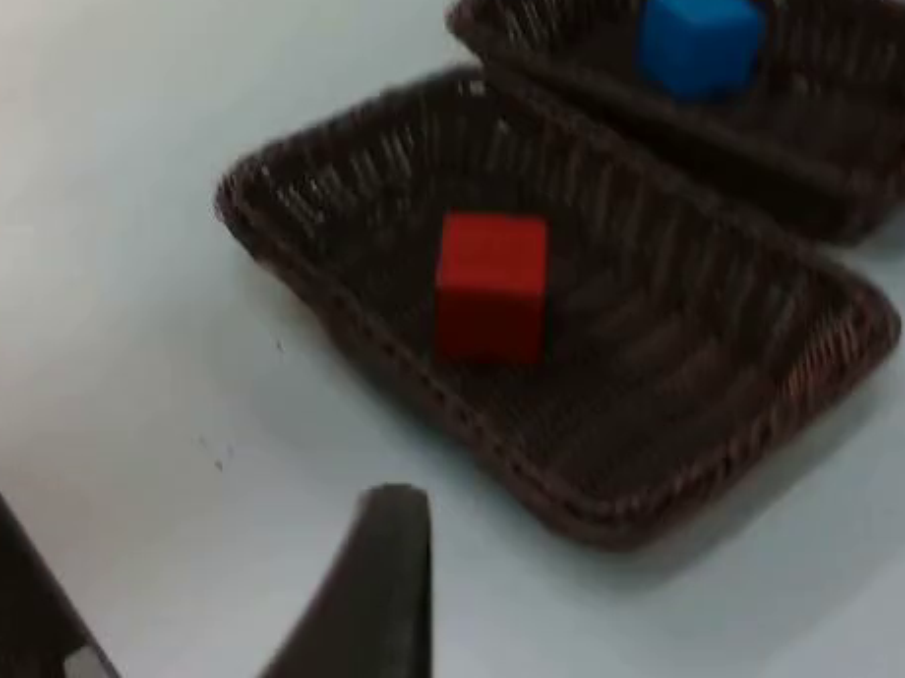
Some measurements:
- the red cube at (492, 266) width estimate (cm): 4.8
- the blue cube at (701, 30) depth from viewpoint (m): 0.686
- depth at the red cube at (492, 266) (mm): 537
